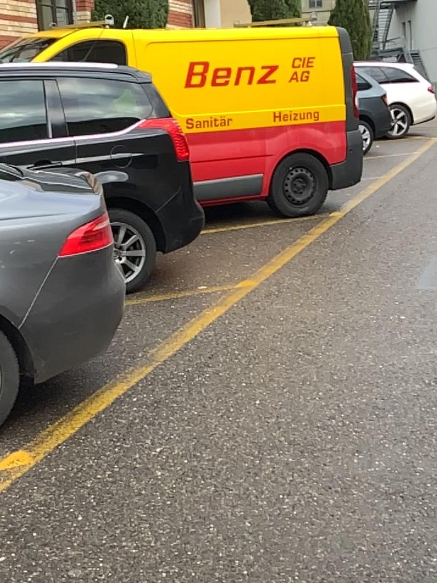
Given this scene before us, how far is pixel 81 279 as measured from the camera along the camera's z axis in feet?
14.8

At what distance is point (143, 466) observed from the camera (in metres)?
4.01

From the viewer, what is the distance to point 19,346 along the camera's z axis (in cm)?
445

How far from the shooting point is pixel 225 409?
460 centimetres

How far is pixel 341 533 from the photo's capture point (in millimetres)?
3383

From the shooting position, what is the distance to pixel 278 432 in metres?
4.31
